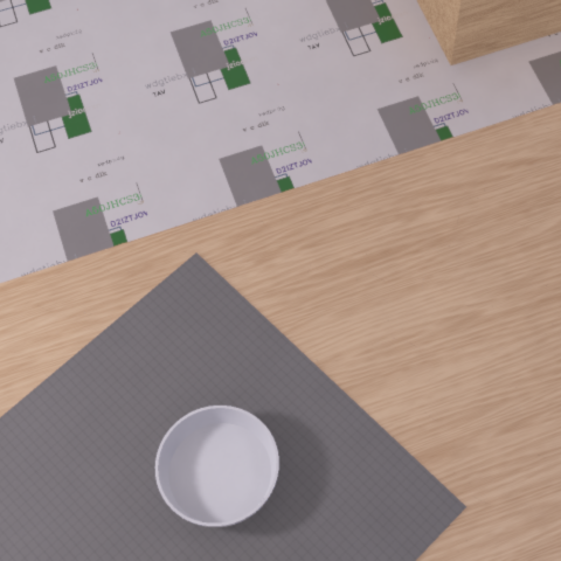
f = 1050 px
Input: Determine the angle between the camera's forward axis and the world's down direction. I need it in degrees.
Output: Roughly 26 degrees
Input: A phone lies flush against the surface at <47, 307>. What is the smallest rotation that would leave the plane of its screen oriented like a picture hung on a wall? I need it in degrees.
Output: Roughly 90 degrees
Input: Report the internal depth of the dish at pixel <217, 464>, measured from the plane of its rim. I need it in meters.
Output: Roughly 0.03m
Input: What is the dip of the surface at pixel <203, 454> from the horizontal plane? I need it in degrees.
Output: Roughly 0 degrees
